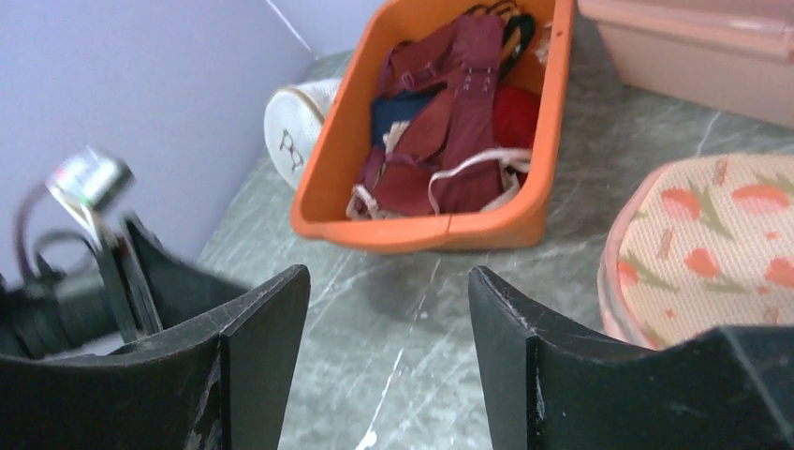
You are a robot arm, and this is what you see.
OK, so which way does the bin @ [508, 227] need to be slid to line up with the gripper, left or right in this view?
left

Starting from the bin @ [508, 227], which way in the image do you go to reach the white elastic strap @ [511, 157]: up or down?
up

Is the gripper to the left or right of the white elastic strap @ [511, 157] in the image?
left

